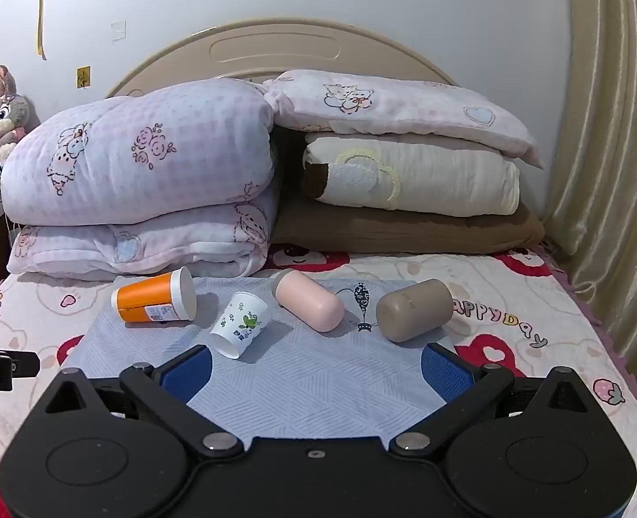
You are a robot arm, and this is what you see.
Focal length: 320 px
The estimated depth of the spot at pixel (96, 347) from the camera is 17.1 inches.
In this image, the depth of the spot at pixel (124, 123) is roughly 18.9 inches.
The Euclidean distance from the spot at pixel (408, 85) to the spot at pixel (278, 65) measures 17.0 inches.
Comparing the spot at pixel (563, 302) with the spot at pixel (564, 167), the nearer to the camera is the spot at pixel (563, 302).
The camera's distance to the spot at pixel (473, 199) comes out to 25.5 inches.
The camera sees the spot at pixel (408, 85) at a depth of 27.6 inches.
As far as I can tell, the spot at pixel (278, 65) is 35.0 inches from the camera.
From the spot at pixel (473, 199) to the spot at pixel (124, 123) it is 28.5 inches.
